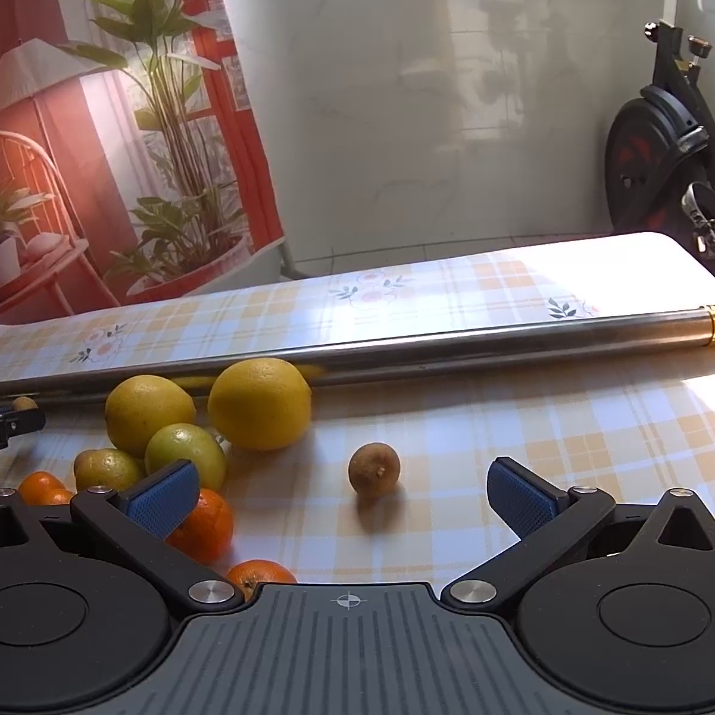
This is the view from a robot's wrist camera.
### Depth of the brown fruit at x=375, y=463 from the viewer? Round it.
22 cm.

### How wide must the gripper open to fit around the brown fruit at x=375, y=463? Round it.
3 cm.

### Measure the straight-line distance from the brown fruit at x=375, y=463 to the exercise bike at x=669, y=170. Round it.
98 cm.

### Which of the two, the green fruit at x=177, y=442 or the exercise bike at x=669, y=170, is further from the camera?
The exercise bike.

